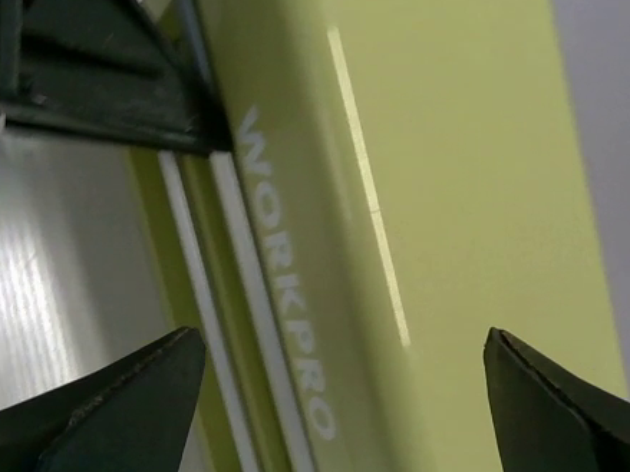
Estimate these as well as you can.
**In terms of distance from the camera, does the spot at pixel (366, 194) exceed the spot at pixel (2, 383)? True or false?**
False

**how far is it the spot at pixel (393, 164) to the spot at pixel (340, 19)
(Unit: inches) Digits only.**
1.9

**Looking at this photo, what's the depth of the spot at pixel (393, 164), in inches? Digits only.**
7.4

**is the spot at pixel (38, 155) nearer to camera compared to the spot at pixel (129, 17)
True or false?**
False

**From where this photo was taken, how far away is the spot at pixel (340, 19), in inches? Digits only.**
7.2

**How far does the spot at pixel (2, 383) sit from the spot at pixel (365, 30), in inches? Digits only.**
9.8

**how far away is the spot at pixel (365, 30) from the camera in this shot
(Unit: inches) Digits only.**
7.4

